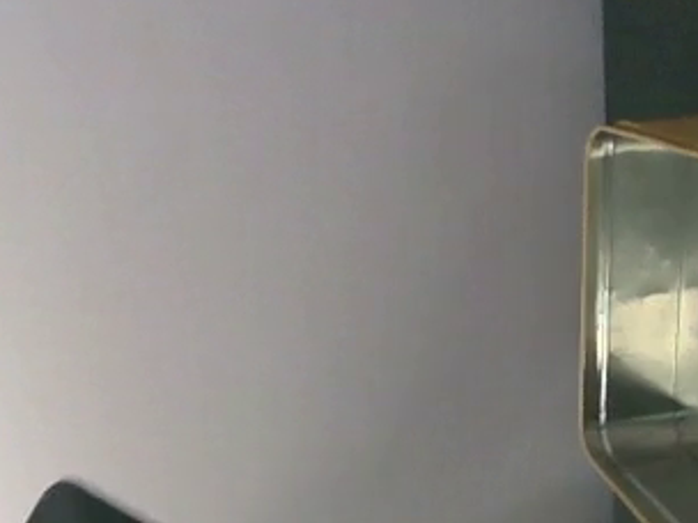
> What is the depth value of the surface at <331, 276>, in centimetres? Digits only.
66.4
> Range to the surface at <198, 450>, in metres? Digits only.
0.667
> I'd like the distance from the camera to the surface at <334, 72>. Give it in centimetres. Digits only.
64.4
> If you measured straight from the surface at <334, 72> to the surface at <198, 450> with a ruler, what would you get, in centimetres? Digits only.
29.4
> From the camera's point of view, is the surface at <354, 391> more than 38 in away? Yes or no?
No
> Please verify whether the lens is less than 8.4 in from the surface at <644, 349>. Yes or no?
No
